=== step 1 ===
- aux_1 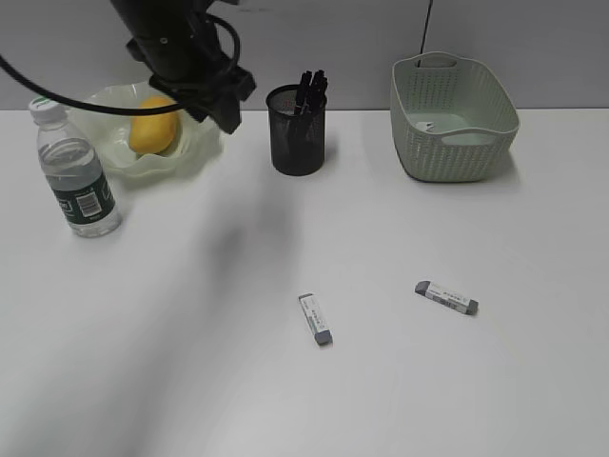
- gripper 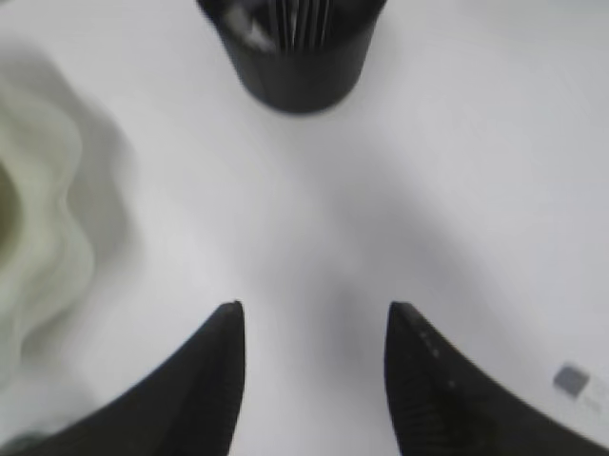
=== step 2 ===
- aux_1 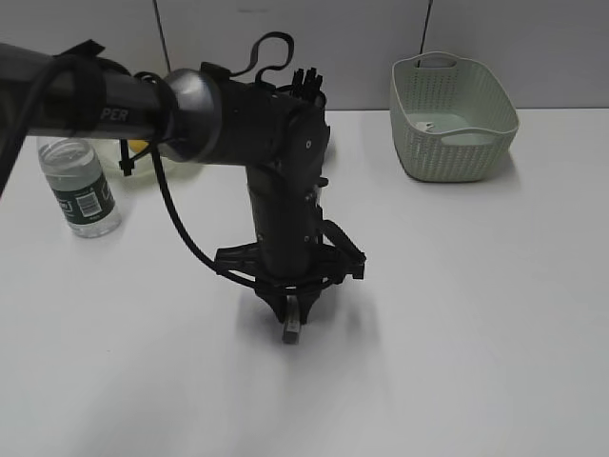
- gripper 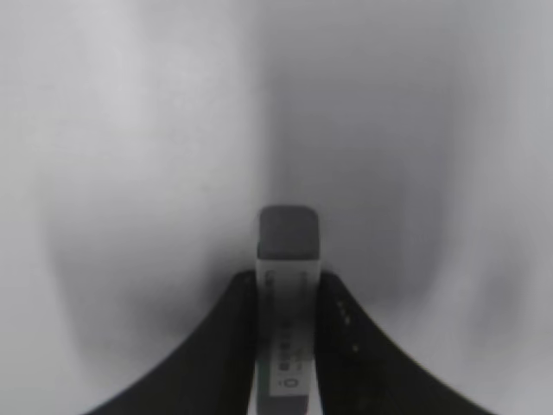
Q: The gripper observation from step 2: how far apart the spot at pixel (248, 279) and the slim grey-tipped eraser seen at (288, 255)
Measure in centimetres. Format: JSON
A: {"result_cm": 1.5}
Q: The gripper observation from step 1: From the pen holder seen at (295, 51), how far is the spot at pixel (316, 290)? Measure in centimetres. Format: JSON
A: {"result_cm": 13.3}
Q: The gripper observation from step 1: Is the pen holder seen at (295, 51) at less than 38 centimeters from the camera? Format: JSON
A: {"result": true}
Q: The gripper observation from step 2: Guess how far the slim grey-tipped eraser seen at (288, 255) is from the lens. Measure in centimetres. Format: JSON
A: {"result_cm": 10.4}
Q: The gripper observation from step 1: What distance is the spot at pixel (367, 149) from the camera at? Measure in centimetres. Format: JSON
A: {"result_cm": 27.4}
